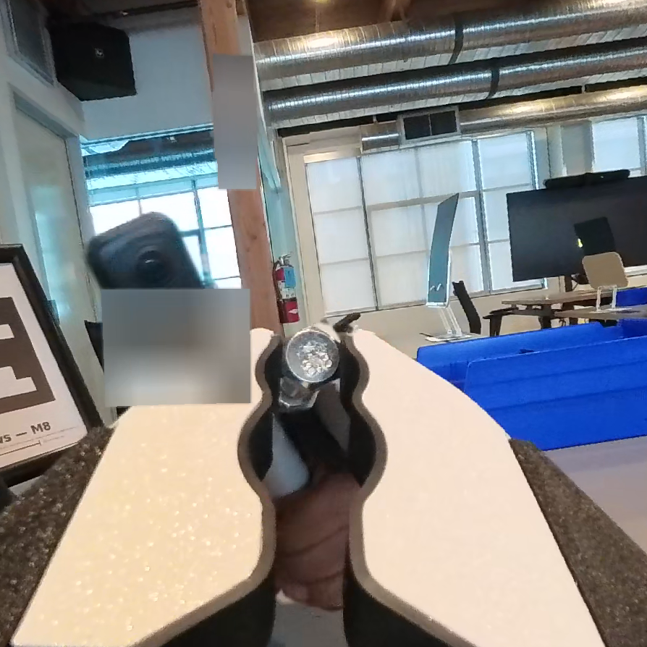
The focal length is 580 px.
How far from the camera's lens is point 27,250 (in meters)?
3.24

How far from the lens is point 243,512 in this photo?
76mm

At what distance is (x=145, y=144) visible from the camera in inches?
199.33

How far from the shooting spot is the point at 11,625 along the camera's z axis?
2.39 inches
